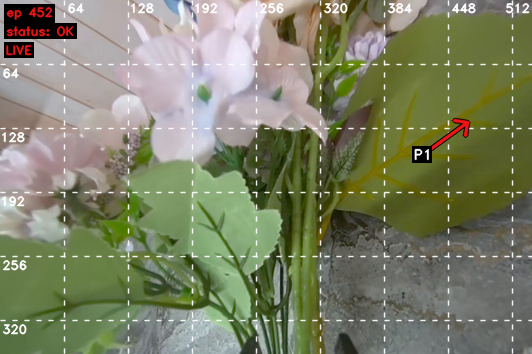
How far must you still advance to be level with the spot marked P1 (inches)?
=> 2.3 inches
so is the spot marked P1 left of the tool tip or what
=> no
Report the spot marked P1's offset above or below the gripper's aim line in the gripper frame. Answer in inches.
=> up 2.3 inches
